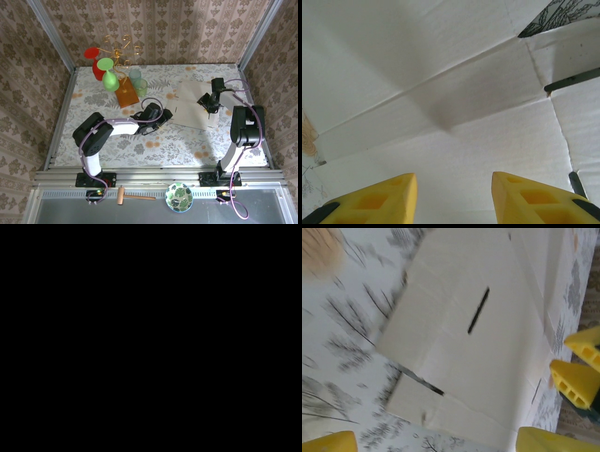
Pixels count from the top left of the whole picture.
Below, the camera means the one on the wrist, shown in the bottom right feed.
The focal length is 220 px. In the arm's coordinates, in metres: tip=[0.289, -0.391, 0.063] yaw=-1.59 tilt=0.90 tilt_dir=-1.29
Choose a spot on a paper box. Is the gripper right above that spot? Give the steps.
Paper box: pixel (475, 354)
Going straight down, the gripper lands at: (374, 411)
Offset right in the picture ~ 0.103 m
Offset up in the picture ~ 0.017 m
Picture right, in the arm's axes = (cos(yaw), sin(yaw)) = (cos(-1.59), sin(-1.59)) = (-0.019, -1.000)
Picture up, in the arm's axes = (-sin(yaw), cos(yaw)) = (1.000, -0.019)
Move = offset right * picture right + offset up * picture up = 0.103 * (-0.019, -1.000) + 0.017 * (1.000, -0.019) = (0.015, -0.103) m
New position = tip + move = (0.289, -0.391) + (0.015, -0.103) = (0.304, -0.494) m
Length of the move = sqrt(0.015**2 + (-0.103)**2) = 0.104 m
Lined up (within 0.02 m)? 0.104 >= 0.02, so no
